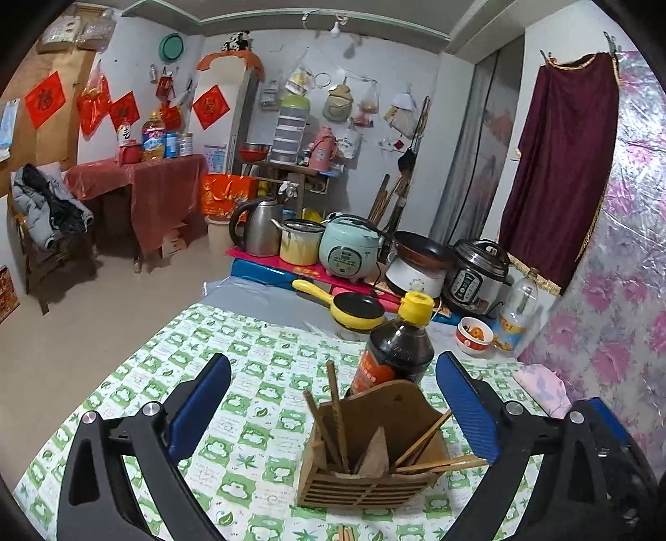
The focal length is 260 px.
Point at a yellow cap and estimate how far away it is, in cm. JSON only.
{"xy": [417, 307], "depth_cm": 23.4}
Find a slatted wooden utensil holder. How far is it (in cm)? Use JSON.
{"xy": [396, 406], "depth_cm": 22.9}
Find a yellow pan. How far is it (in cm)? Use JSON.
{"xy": [354, 311], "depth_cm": 66.7}
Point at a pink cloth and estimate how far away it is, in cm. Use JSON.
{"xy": [165, 187], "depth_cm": 128.6}
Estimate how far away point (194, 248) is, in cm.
186.4
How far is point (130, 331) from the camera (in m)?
0.966
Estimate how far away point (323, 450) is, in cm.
19.8
